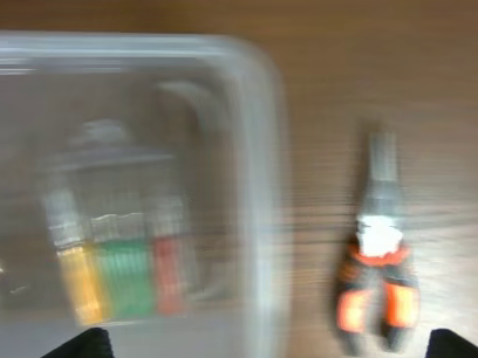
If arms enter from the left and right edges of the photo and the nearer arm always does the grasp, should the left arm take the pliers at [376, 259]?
No
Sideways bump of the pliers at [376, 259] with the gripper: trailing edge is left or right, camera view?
Left
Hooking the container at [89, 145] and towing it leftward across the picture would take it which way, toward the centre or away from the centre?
Away from the centre
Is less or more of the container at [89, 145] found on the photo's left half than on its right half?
More
